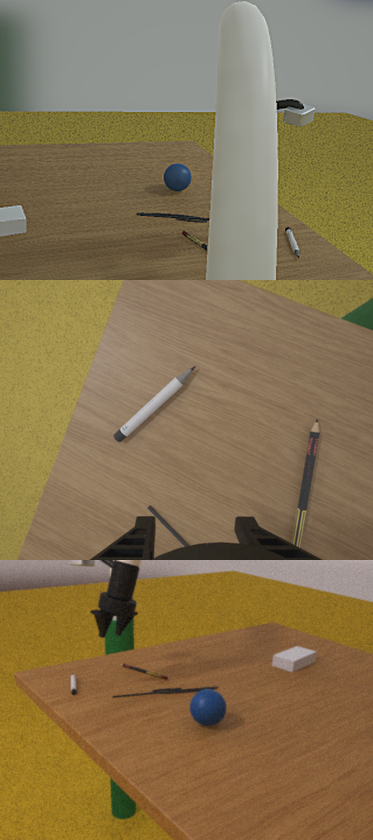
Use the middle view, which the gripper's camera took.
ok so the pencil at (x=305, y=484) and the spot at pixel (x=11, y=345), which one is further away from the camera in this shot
spot at pixel (x=11, y=345)
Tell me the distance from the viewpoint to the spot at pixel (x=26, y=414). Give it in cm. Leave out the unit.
101.5
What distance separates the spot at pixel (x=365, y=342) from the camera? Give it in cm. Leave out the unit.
21.9
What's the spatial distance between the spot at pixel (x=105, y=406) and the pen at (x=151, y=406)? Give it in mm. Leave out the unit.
53
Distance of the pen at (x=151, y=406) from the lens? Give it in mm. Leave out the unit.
227
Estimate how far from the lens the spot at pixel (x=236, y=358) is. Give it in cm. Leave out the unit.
22.8
